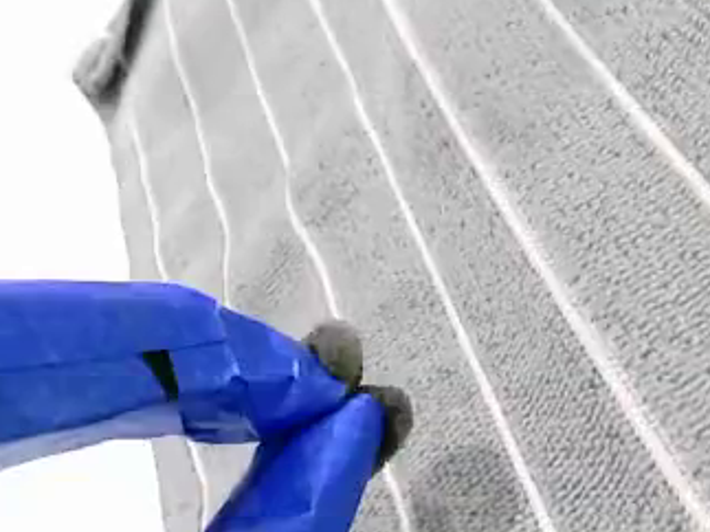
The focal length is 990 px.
Operator: Need depth of pixel [317, 464] from the camera. (Unit: cm)
Robot: Approximately 11.6 cm
Operator: From where this photo was taken, how far away is pixel [236, 137]? (Unit: cm)
Robot: Approximately 26.0 cm
Operator: Can you tell how far pixel [365, 513] is from the camera? (Unit: cm)
Robot: Approximately 17.1 cm
